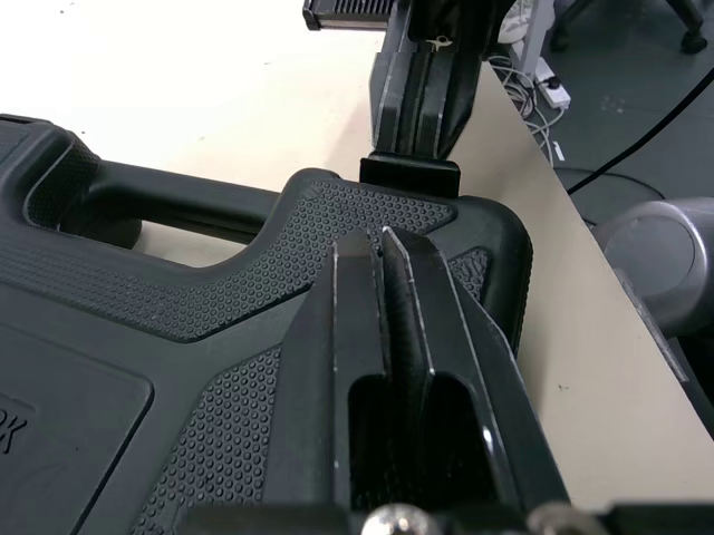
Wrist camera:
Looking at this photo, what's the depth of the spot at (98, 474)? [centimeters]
About 8 cm.
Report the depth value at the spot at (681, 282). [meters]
About 0.27 m.
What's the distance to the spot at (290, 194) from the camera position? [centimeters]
About 12 cm.
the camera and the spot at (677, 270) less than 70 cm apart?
Yes.
